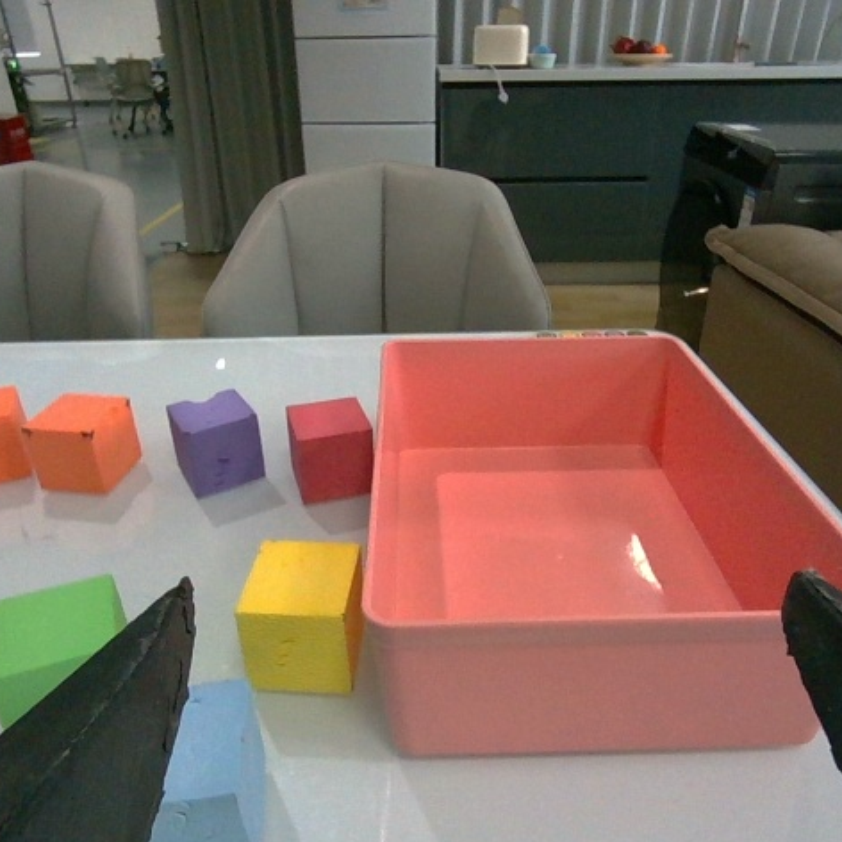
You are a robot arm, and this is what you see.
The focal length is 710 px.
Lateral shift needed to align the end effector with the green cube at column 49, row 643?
18.9 cm left
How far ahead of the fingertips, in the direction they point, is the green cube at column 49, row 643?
approx. 18.2 cm
